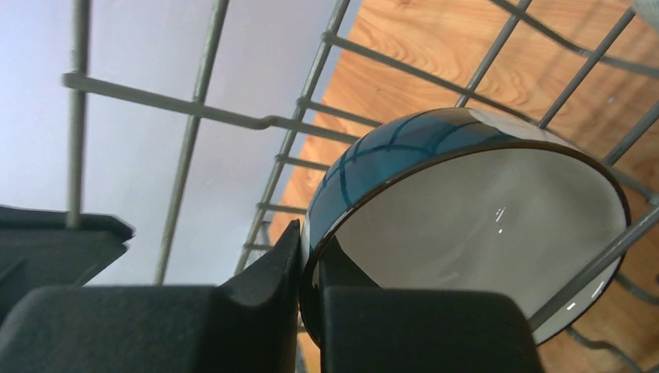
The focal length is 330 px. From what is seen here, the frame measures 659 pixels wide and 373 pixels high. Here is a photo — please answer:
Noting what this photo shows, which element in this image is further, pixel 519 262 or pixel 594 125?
pixel 594 125

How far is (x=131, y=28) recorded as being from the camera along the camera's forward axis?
0.450m

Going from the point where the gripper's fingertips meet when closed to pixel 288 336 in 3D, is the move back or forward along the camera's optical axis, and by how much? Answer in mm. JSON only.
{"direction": "back", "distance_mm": 72}

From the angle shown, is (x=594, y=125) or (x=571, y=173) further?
(x=594, y=125)

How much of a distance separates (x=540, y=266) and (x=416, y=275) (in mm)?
53

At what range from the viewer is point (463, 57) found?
0.922ft

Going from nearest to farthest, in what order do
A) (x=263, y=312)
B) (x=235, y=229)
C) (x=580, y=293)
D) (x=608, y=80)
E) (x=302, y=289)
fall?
(x=263, y=312), (x=302, y=289), (x=580, y=293), (x=608, y=80), (x=235, y=229)

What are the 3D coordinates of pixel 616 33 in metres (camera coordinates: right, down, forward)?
(0.162, -0.084, 0.185)

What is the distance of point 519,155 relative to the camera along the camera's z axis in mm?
126

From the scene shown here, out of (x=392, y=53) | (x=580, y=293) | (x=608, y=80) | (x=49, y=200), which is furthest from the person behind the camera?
(x=49, y=200)

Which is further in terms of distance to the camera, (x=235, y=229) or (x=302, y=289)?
(x=235, y=229)

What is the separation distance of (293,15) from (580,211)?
48.2cm

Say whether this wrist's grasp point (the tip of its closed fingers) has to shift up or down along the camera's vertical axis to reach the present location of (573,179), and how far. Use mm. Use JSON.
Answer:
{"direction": "up", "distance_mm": 21}

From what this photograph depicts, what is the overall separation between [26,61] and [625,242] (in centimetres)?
61.7

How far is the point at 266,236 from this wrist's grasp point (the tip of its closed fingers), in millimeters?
511

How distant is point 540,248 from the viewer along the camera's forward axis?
0.140 m

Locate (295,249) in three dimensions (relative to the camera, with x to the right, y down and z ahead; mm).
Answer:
(-10, 21, 109)

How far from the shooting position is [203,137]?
0.564 metres

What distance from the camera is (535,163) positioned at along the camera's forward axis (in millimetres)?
124

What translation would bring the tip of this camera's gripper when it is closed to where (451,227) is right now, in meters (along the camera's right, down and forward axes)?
(0.064, 0.000, 0.006)

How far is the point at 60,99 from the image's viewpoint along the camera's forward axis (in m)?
0.468

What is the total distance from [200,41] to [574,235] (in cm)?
50.7

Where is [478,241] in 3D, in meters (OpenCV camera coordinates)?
(0.071, 0.026, 0.155)

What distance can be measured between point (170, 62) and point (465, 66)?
0.412m

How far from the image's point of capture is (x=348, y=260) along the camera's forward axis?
0.325 feet

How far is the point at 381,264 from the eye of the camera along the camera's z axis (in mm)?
154

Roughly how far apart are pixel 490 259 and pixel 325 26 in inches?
18.42
